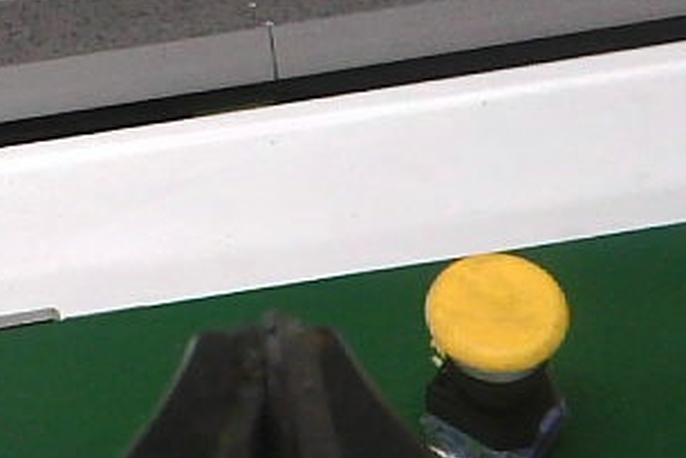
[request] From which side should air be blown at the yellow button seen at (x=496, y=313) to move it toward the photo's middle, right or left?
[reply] Right
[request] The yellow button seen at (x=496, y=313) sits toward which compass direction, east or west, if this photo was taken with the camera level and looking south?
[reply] West
